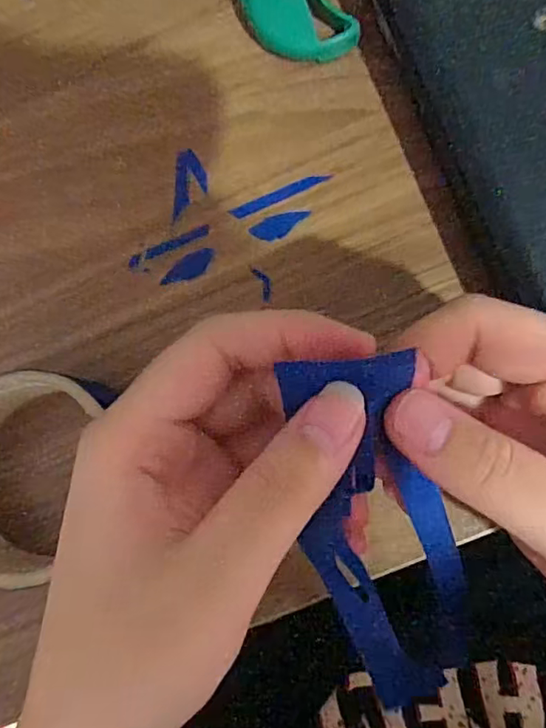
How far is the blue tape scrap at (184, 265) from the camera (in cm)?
26.0
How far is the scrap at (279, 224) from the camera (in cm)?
25.6
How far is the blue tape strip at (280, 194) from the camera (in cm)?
25.9
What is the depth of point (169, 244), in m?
0.258
